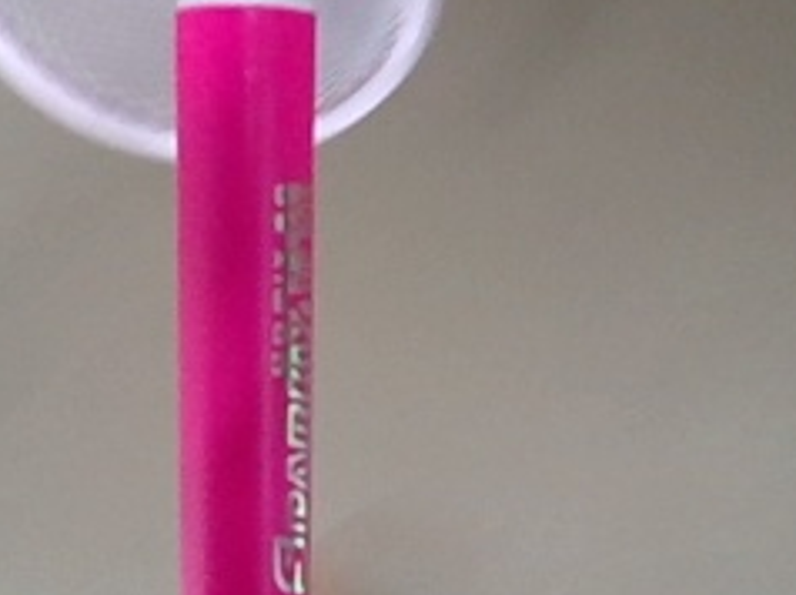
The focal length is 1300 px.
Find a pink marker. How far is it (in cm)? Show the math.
Location: (249, 31)
Edge pixels: (182, 521), (306, 521)
Apparent size = 306 - 182 = 124 px
True size ~ 1.4 cm
Distance from the camera = focal length * true size / apparent size = 1300 * 1.4 / 124 = 14.7 cm
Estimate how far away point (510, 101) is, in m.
0.359
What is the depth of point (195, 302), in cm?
14.2
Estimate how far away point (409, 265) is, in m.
0.417
